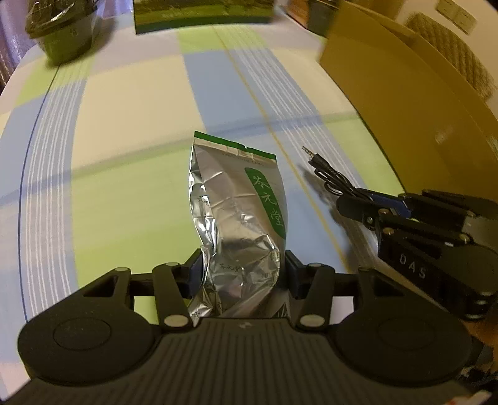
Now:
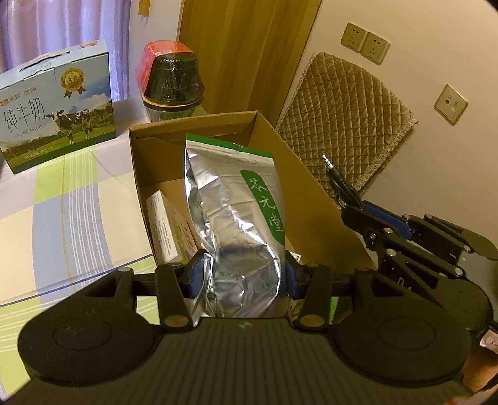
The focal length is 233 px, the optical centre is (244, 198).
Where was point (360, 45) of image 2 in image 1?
[451, 15]
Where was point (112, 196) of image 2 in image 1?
[293, 61]
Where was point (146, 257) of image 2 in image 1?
[351, 115]
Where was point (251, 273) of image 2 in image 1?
moved
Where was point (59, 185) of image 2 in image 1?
[218, 43]
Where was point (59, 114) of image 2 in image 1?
out of view
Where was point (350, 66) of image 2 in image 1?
[444, 29]
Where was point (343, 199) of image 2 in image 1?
moved
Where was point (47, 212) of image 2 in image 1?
[209, 59]
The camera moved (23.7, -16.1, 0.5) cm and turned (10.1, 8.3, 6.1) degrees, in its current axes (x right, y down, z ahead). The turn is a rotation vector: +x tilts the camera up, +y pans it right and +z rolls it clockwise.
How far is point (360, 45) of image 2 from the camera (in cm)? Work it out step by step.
Same point in image 1: (451, 15)
Lens distortion: too large to triangulate
Depth by eye ≈ 56.5 cm
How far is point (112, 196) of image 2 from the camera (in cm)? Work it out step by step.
Same point in image 1: (293, 61)
Lens distortion: too large to triangulate
Depth by eye ≈ 35.8 cm
